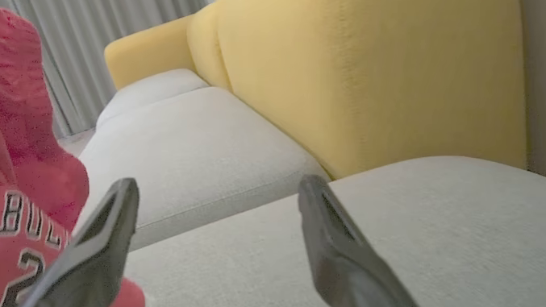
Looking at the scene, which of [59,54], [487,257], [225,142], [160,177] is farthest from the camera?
[59,54]

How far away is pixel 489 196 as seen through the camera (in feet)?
1.37

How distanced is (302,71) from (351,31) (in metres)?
0.15

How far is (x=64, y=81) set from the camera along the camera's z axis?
10.794 ft

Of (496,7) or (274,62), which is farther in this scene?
(274,62)

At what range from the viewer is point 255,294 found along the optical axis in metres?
0.33

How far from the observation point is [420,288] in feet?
1.00

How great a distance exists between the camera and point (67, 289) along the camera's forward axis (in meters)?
0.07

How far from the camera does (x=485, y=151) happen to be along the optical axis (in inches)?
26.81

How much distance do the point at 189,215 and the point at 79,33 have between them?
127.33 inches

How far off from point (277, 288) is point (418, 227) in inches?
5.63

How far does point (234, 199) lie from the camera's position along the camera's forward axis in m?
0.64

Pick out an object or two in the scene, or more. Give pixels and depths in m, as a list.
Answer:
- yellow backrest [367,36]: 0.583 m

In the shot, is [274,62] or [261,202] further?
[274,62]

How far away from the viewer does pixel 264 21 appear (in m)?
0.86

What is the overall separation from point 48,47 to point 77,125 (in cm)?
70.7

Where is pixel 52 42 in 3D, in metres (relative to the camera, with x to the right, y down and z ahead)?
(-1.864, -0.952, 3.157)

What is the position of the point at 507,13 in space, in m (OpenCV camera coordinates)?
(0.335, -0.203, 0.623)
